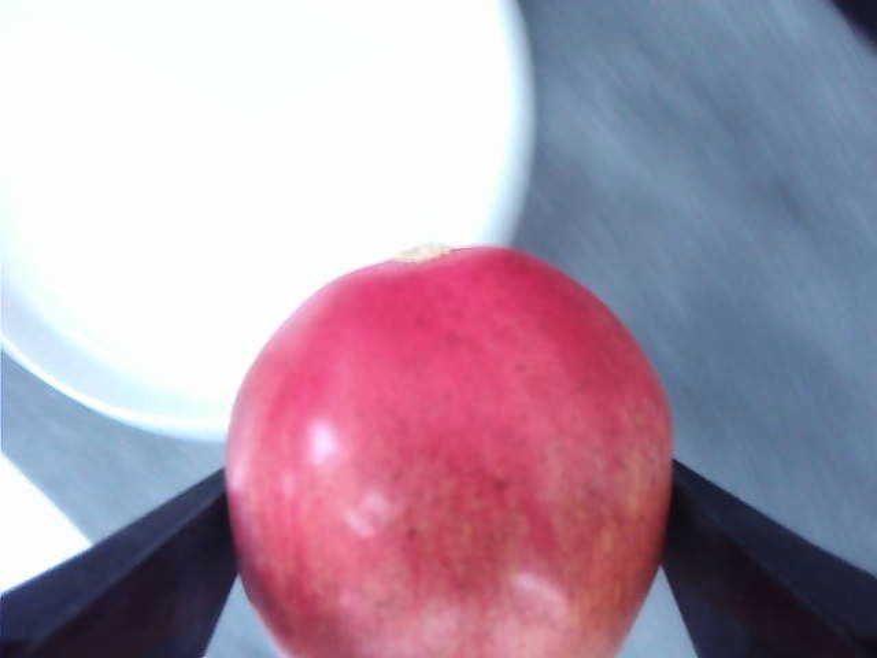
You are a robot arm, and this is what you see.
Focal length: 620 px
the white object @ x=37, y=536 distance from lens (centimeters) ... 23
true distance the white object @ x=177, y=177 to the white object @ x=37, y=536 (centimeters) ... 14
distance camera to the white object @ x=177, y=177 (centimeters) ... 21
